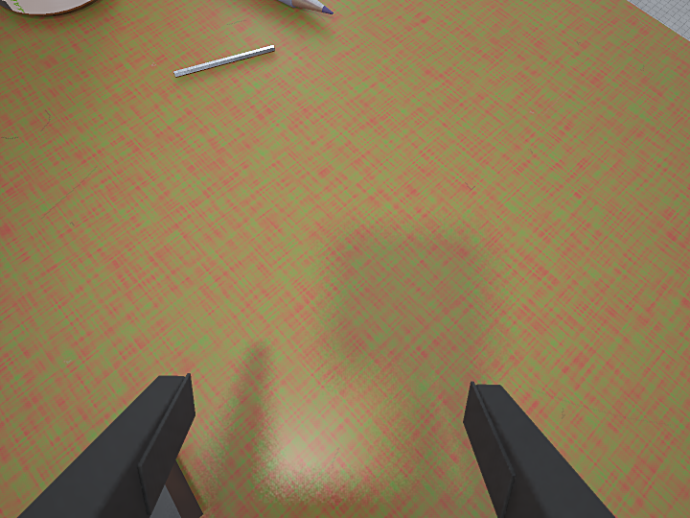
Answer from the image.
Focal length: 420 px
How far off is the spot at pixel (360, 322) from whoever took this picture? (Unit: inches)
6.8
How much deeper does the spot at pixel (676, 37) sit in the image than the spot at pixel (477, 300)? (Unit: inches)
2.2
Depth estimate for the spot at pixel (479, 170), please. (Unit: inches)
7.9
Which is nearer to us in this shot, the spot at pixel (234, 17) or the spot at pixel (287, 319)?
spot at pixel (287, 319)
Report the depth value at the spot at pixel (476, 244). (Unit: inches)
7.3
The spot at pixel (676, 37) is how far from the spot at pixel (287, 319)? (Unit: inches)
10.4
